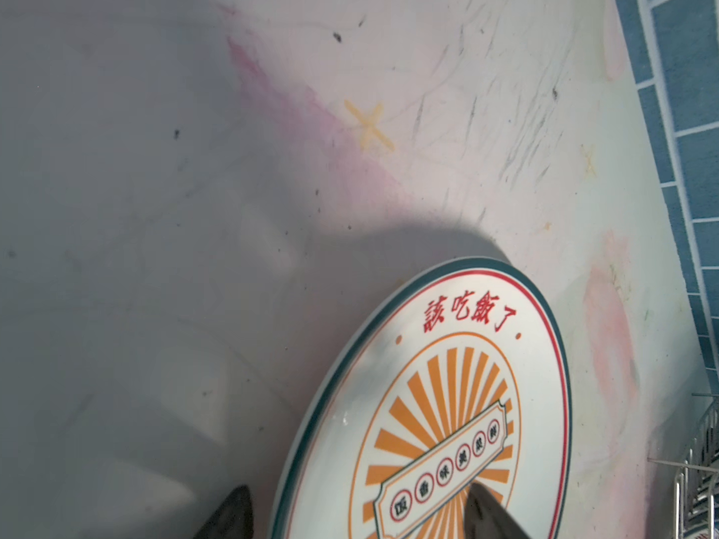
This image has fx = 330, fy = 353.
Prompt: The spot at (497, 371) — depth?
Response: 6.3 in

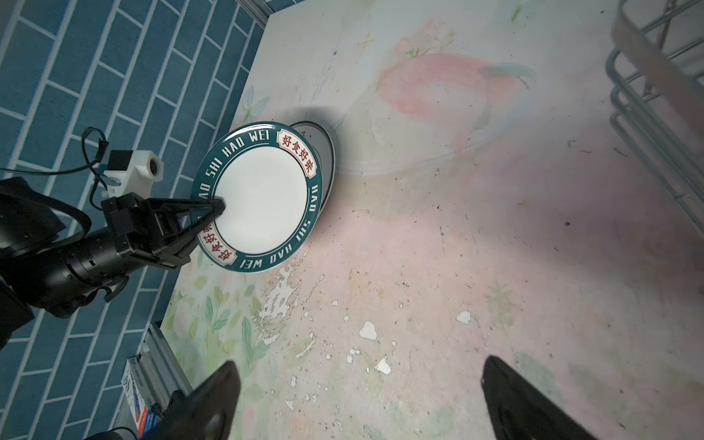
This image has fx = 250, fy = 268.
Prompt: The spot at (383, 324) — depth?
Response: 10.3 in

